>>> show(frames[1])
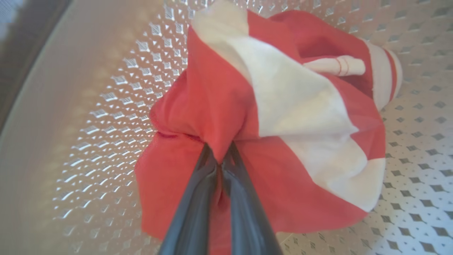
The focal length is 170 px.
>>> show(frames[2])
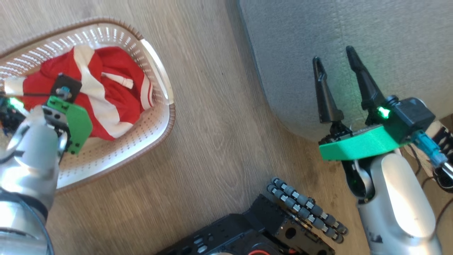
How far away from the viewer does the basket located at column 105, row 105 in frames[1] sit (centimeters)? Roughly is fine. approx. 11 centimetres
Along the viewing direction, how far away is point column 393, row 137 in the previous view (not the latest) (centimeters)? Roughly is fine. approx. 14 centimetres
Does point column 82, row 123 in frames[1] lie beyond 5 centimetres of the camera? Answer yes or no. yes
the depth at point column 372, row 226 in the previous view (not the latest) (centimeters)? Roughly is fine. approx. 13 centimetres
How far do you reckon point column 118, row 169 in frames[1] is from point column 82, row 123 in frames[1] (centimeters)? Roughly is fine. approx. 7 centimetres
